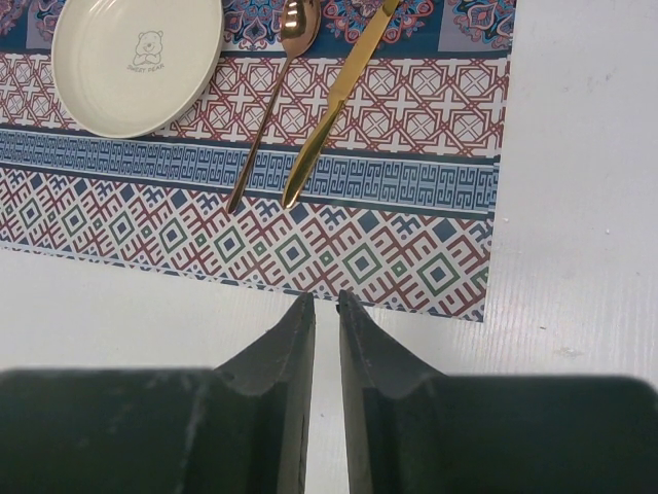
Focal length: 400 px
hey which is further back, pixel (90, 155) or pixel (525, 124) Of pixel (90, 155) and pixel (525, 124), the one farther from the camera is pixel (90, 155).
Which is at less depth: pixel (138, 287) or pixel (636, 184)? Between pixel (138, 287) and pixel (636, 184), the one that comes first in depth is pixel (636, 184).
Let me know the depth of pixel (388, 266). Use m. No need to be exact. Along the camera's viewing axis, pixel (388, 266) is 0.33 metres out.
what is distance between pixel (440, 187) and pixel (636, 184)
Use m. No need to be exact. The distance separating pixel (440, 187) and pixel (636, 184) is roughly 0.14 metres.
